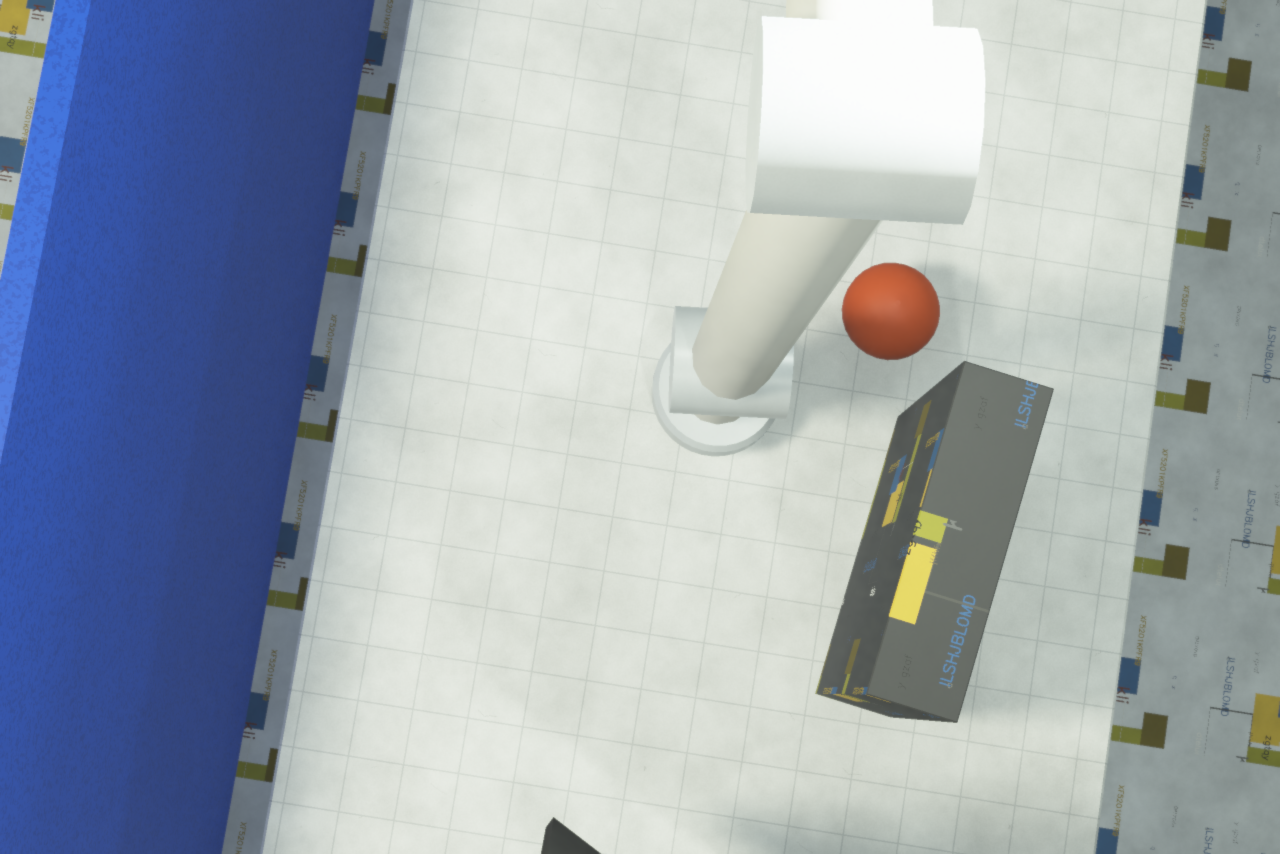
Not the length, the width: how wide is the ball?
Answer:
The ball: about 0.2 feet.
Which of the ball and the box is at the greater distance from the camera?
Answer:
Probably the ball.
